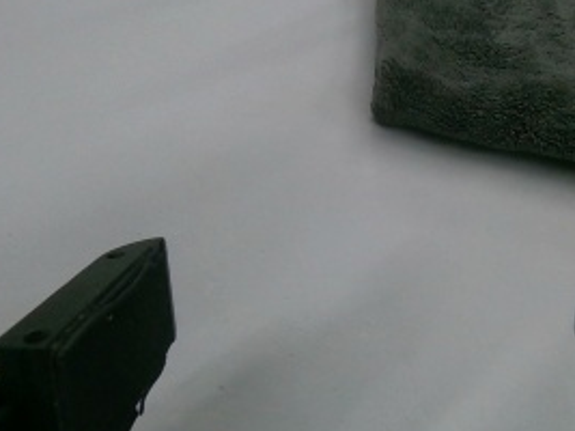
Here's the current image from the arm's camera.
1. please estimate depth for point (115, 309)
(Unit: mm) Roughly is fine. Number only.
73
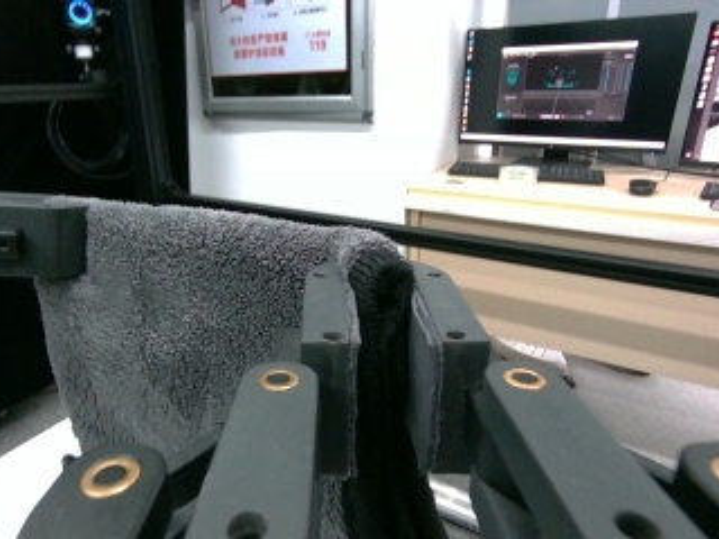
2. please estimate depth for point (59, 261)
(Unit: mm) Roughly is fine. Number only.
155
